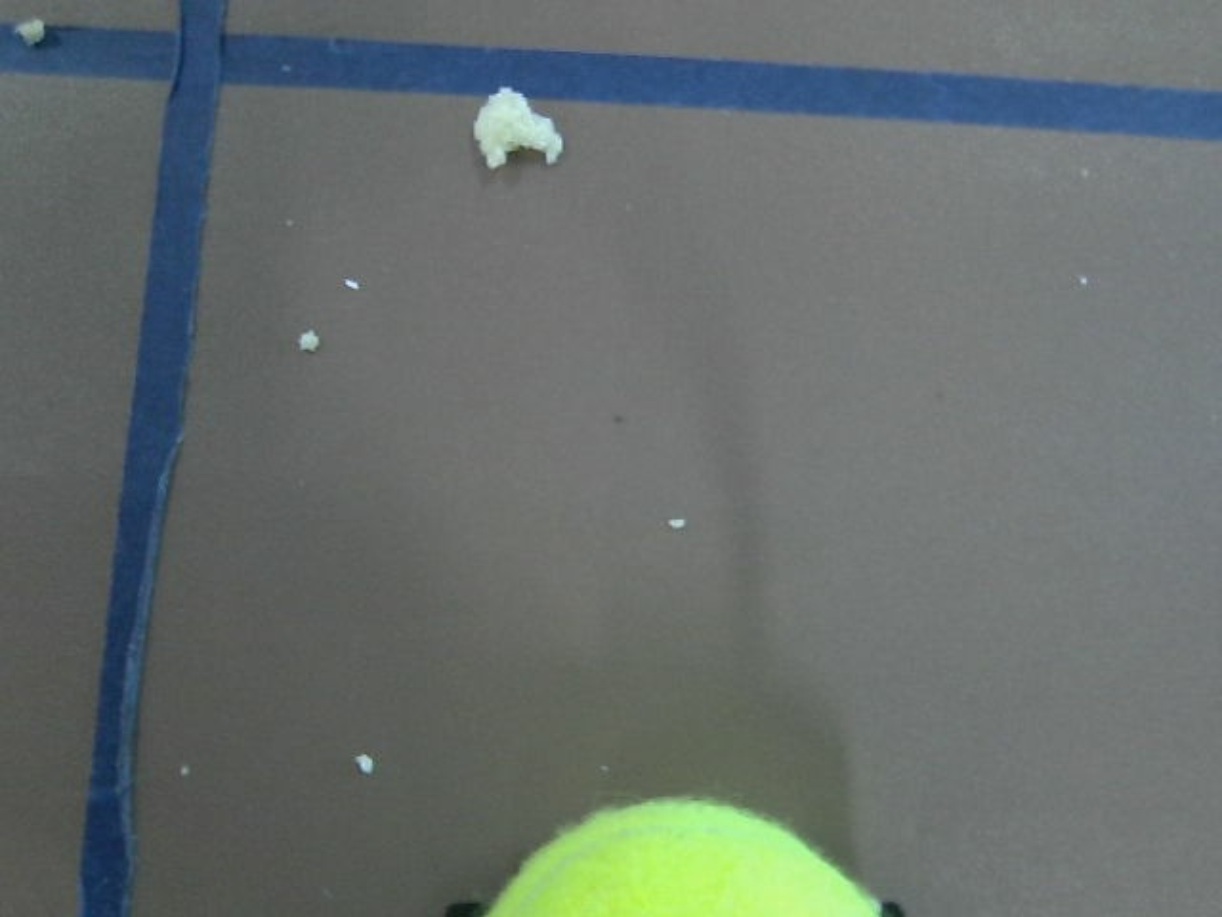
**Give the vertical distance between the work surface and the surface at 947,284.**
Its height is 0.0cm.

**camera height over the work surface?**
The camera is at 16.0cm.

